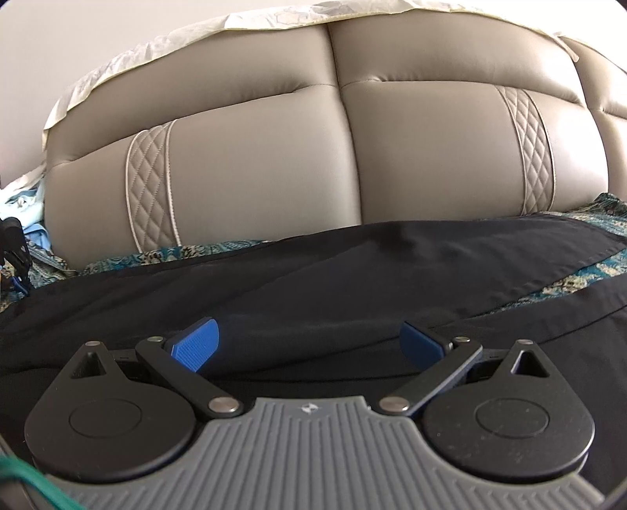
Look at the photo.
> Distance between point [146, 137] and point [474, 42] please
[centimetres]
64.2 centimetres.
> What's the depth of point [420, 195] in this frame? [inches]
16.9 inches.
